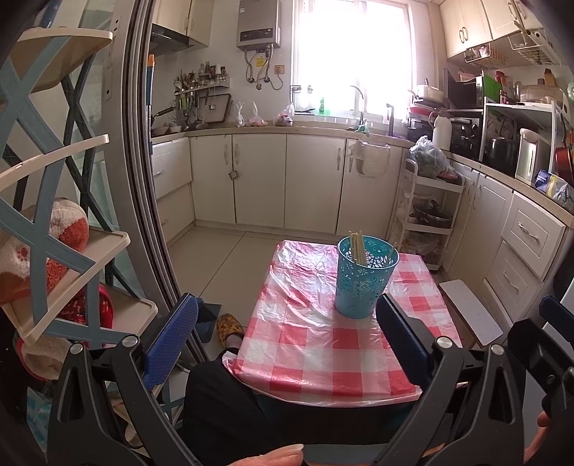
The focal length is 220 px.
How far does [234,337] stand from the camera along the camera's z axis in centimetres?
75.0

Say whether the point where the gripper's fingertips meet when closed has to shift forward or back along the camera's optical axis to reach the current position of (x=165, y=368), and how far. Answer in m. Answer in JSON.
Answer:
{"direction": "back", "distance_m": 0.062}

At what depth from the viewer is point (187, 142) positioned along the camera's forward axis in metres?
1.355

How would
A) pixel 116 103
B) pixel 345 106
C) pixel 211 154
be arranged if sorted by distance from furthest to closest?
1. pixel 345 106
2. pixel 211 154
3. pixel 116 103

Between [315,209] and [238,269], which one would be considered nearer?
[238,269]

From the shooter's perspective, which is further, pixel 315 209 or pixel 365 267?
pixel 315 209

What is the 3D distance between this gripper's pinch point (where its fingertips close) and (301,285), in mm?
448

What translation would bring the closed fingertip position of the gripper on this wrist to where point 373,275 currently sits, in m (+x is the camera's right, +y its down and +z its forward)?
(0.167, 0.046, 0.258)

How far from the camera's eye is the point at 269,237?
161.9 centimetres

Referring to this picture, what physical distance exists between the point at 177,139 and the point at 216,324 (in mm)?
1184

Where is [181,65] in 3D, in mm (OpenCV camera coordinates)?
(-992, -1594, 1476)

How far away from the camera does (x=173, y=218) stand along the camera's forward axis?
4.629 ft

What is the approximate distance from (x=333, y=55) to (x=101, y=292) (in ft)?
6.898

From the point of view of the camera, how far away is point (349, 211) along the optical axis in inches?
55.89

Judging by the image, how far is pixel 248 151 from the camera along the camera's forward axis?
1.367 m

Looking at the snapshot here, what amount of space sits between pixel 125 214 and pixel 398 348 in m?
0.479

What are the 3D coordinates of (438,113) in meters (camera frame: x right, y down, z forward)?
(1.042, -0.814, 1.062)

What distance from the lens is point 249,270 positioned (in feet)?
4.223

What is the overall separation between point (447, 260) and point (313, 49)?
1945 millimetres

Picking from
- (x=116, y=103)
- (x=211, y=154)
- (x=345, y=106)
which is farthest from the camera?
(x=345, y=106)

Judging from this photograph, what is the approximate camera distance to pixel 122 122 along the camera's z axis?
290mm

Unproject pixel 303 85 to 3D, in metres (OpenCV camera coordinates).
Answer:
(0.153, -1.265, 1.581)

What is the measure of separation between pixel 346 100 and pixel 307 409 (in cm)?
199.1

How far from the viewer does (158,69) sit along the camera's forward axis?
1.340m

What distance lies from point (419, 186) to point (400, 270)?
0.849 meters

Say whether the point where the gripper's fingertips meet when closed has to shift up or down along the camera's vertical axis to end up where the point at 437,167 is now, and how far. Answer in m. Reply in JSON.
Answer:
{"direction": "up", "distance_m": 0.382}

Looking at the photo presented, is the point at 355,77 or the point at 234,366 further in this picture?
the point at 355,77
